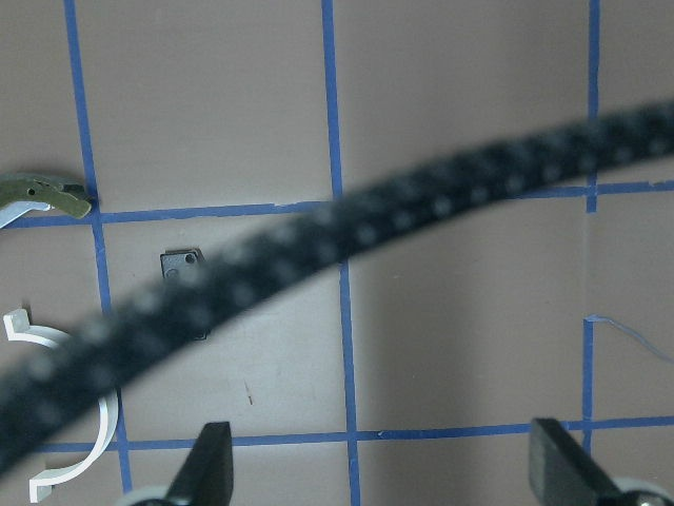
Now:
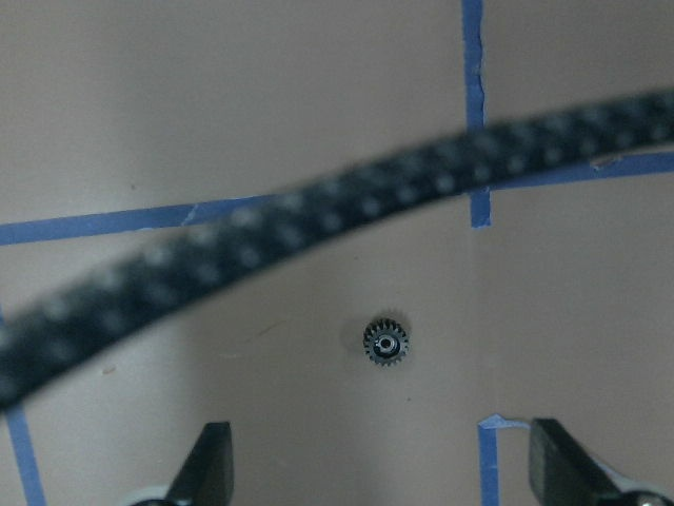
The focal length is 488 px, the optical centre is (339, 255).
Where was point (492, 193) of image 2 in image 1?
[597, 195]
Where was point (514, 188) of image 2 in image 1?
[609, 193]
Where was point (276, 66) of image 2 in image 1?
[495, 129]
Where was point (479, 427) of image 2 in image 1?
[584, 320]
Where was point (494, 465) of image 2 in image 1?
[591, 343]
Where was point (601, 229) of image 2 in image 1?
[654, 216]
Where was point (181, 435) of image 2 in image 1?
[426, 314]
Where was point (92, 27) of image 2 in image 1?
[410, 108]
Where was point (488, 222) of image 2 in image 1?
[595, 210]
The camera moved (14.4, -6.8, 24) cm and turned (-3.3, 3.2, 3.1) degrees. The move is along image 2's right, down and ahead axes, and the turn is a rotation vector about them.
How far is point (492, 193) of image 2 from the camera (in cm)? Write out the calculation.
Match in image 1: (597, 195)
Lens distortion: small
Corrected for the turn = (597, 195) rotated by (3.3, -3.2, -3.1) degrees = (561, 155)
Disparity in x = 561 - 492 = 69 px
Pixels from centre = 561 - 339 = 222 px
Depth = (focal length * move right - pixels from centre * move ahead) / disparity = (488 * 14.4 - 222 * 24) / 69 = (7027.2 - 5328) / 69 = 1699.2 / 69 = 24.6 cm
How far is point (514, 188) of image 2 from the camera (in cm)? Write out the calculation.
Match in image 1: (609, 193)
Lens distortion: small
Corrected for the turn = (609, 193) rotated by (3.3, -3.2, -3.1) degrees = (572, 153)
Disparity in x = 572 - 514 = 58 px
Pixels from centre = 572 - 339 = 233 px
Depth = (focal length * move right - pixels from centre * move ahead) / disparity = (488 * 14.4 - 233 * 24) / 58 = (7027.2 - 5592) / 58 = 1435.2 / 58 = 24.7 cm
